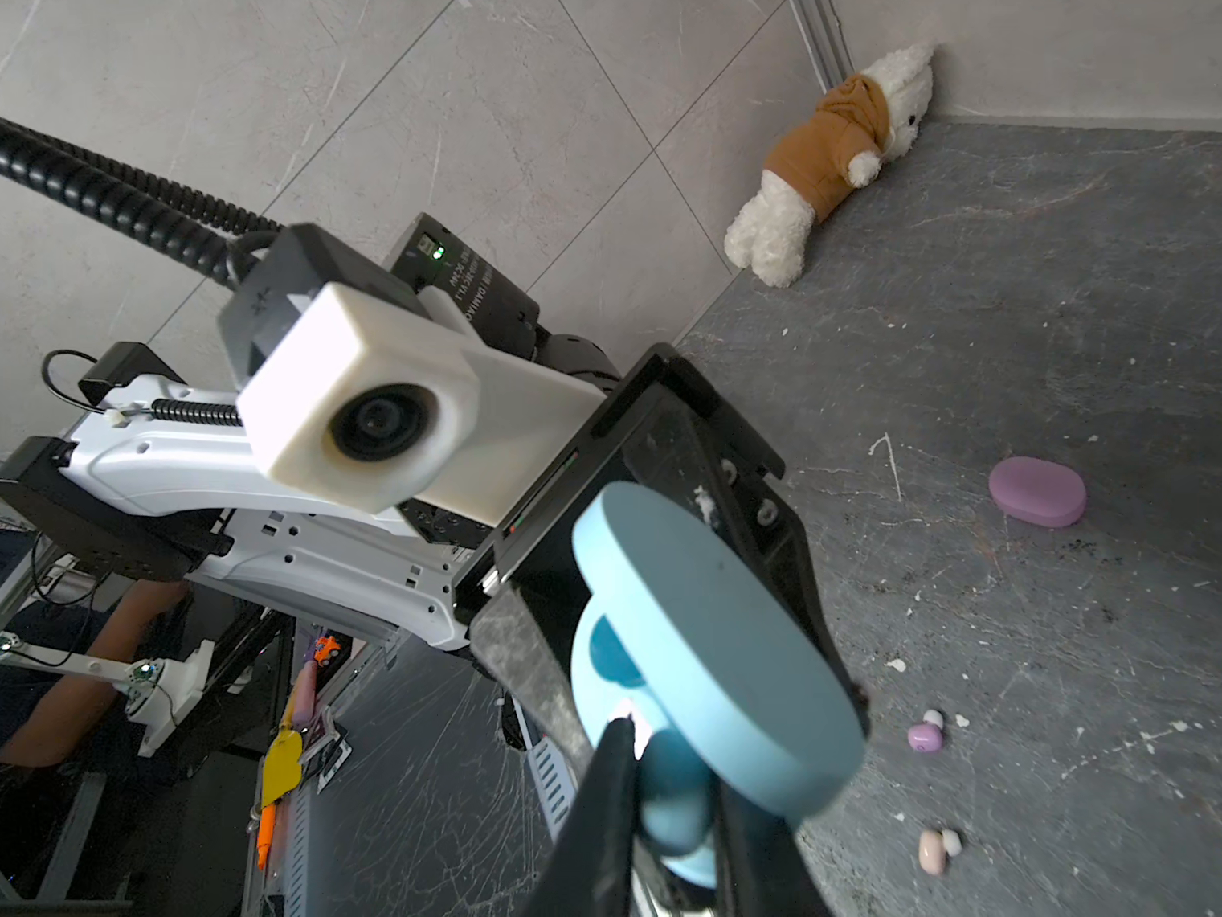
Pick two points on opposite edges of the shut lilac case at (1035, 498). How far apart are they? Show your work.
Real size ≈ 4.4 cm
Edges: (1030, 523), (1045, 460)
Size in the image = √((1045 − 1030)² + (523 − 460)²) = 65 px
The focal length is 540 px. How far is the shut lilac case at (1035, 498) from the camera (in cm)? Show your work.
Depth = focal length × real size ÷ size in the image = 540 × 4.4 ÷ 65 = 36.6 cm
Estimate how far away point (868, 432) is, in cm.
51.7
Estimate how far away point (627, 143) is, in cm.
70.2
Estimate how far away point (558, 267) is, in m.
0.728
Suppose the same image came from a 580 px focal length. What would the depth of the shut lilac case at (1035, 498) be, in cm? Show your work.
Depth = focal length × real size ÷ size in the image = 580 × 4.4 ÷ 65 = 39.3 cm
